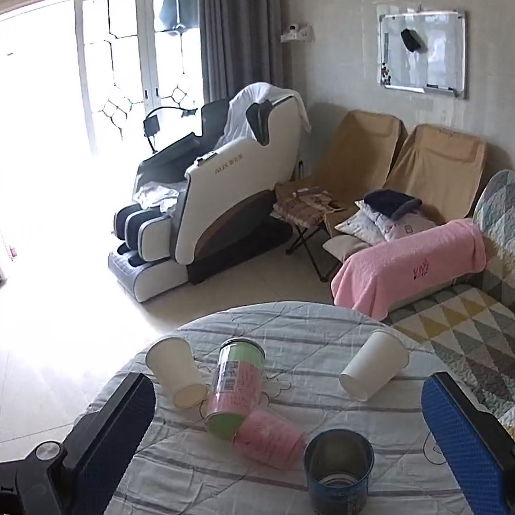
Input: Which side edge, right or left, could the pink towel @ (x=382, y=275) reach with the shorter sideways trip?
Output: right
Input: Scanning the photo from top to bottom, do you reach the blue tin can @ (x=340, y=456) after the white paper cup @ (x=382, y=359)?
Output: yes
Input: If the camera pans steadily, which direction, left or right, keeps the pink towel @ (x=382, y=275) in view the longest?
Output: right
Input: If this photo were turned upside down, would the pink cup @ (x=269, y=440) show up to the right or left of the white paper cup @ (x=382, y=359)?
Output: right
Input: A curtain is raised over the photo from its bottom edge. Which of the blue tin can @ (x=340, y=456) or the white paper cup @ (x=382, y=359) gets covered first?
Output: the blue tin can
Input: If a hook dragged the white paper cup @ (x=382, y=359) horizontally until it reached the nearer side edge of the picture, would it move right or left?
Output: right
